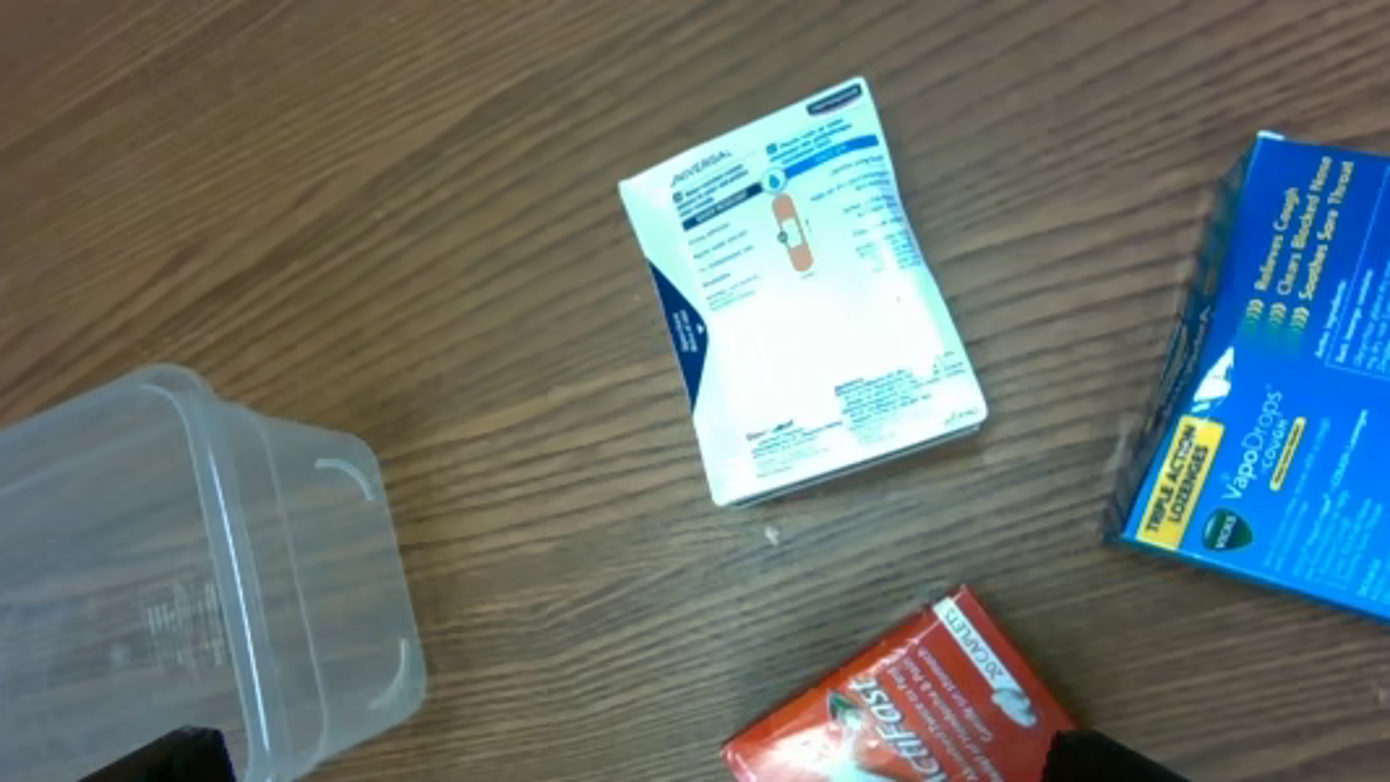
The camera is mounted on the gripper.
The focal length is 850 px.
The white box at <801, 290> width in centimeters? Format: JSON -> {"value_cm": 7.5}
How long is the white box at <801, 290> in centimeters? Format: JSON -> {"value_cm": 11.0}
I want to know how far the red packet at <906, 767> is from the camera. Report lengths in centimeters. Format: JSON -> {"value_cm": 23.5}
